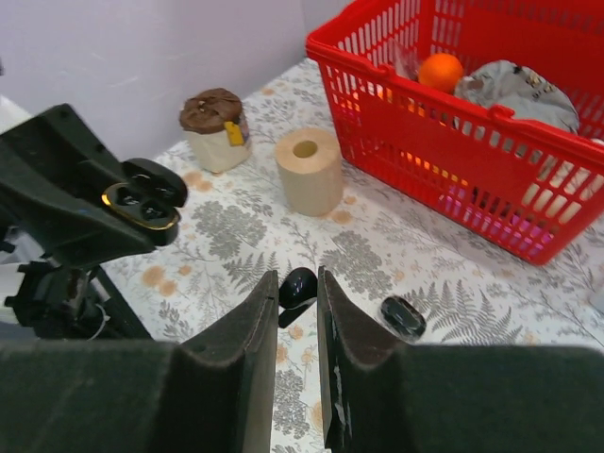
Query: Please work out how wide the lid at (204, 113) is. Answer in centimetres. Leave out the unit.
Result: 11.4
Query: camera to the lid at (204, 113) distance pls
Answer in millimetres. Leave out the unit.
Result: 660
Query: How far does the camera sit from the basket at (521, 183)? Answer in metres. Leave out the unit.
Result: 0.432
